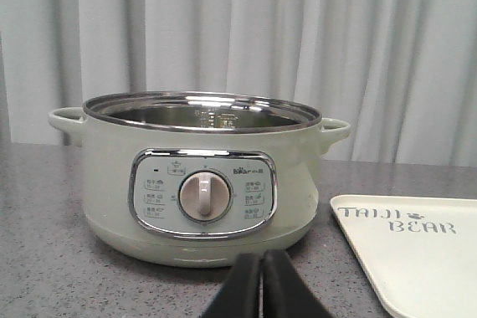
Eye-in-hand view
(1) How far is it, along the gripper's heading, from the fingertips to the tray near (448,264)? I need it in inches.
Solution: 9.7 inches
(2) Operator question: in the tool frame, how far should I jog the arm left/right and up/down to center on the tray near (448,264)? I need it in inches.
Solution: 7.5 inches right, 6.3 inches down
